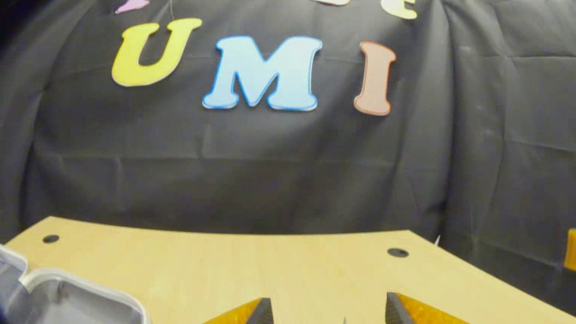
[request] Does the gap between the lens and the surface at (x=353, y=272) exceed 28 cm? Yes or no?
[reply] yes
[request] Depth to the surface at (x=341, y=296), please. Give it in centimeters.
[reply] around 34.9 cm
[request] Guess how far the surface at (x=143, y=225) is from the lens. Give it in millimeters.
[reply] around 759 mm
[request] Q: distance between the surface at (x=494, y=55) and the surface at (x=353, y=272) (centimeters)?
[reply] around 108.2 cm
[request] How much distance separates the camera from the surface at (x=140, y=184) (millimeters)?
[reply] around 763 mm
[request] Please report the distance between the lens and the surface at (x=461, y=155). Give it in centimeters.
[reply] around 78.8 cm
